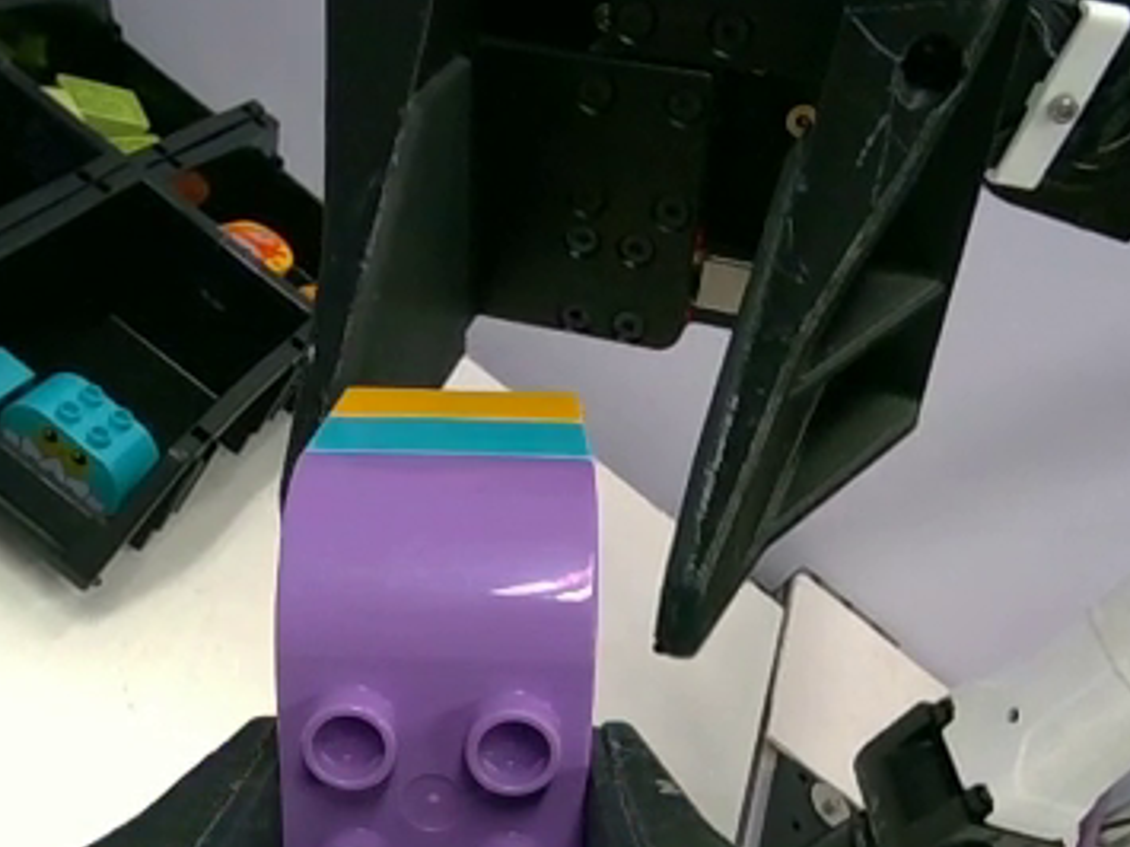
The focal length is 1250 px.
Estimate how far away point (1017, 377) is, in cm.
76.1
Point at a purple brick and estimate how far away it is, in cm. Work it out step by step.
Pixel: (437, 574)
Endpoints: (282, 715), (590, 721)
Apparent span = √((590 - 282)² + (721 - 715)²) = 308 px
Actual span ≈ 3.1 cm
Distance = focal length · actual span / apparent span = 1250 · 3.1 / 308 = 12.6 cm
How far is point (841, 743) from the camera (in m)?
0.768
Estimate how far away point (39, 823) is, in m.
0.449
